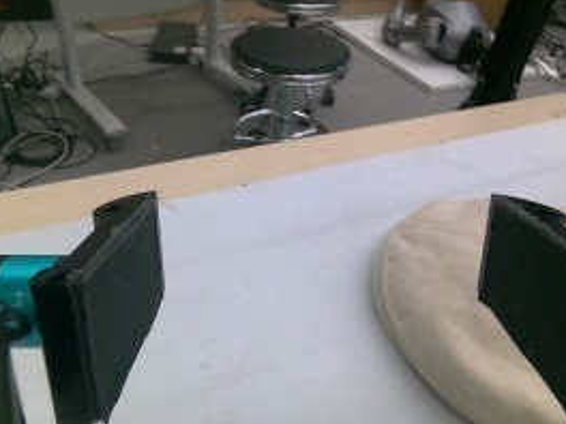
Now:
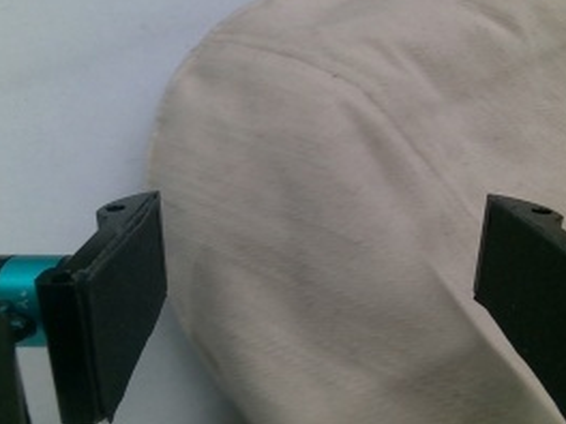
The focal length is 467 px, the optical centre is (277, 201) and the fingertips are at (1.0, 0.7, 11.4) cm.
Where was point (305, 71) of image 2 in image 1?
[461, 240]
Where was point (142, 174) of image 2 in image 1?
[373, 284]
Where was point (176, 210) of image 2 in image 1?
[408, 296]
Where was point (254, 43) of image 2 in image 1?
[432, 226]
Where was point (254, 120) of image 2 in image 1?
[442, 259]
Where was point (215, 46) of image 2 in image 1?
[410, 226]
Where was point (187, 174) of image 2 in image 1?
[412, 281]
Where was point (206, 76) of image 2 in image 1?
[410, 239]
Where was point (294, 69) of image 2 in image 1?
[456, 239]
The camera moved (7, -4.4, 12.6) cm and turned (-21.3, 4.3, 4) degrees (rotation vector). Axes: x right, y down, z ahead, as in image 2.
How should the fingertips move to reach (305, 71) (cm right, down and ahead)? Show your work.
In image 1: (461, 240)
Lens distortion: small
With the camera's turn undone = (461, 240) rotated by (21.3, -4.3, -4) degrees = (424, 52)
Shift in x = 424 - 305 = 119 px
Pixels from centre = 424 - 277 = 147 px
Depth = (focal length * move right - pixels from centre * move ahead) / shift = (467 * 7 - 147 * 12.6) / 119 = (3269 - 1852.2) / 119 = 1416.8 / 119 = 11.9 cm
Right of the camera = (x - centre x) * depth / focal length = (305 - 277) * 11.9 / 467 = 0.7 cm
Down from the camera = (y - centre y) * depth / focal length = (71 - 201) * 11.9 / 467 = -3.3 cm
Offset = (right, down, depth) - fingertips = (0.7, -3.3, 11.9) - (1.0, 0.7, 11.4) = (-0.3, -4.0, 0.5) cm
Between the fingers? no
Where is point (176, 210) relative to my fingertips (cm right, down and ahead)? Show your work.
In image 1: (408, 296)
Lens distortion: small
With the camera's turn undone = (408, 296) rotated by (21.3, -4.3, -4) degrees = (370, 112)
Shift in x = 370 - 176 = 194 px
Pixels from centre = 370 - 277 = 93 px
Depth = (focal length * move right - pixels from centre * move ahead) / shift = (467 * 7 - 93 * 12.6) / 194 = (3269 - 1171.8) / 194 = 2097.2 / 194 = 10.8 cm
Right of the camera = (x - centre x) * depth / focal length = (176 - 277) * 10.8 / 467 = -2.3 cm
Down from the camera = (y - centre y) * depth / focal length = (210 - 201) * 10.8 / 467 = 0.2 cm
Offset = (right, down, depth) - fingertips = (-2.3, 0.2, 10.8) - (1.0, 0.7, 11.4) = (-3.3, -0.5, -0.6) cm
Between the fingers? maybe
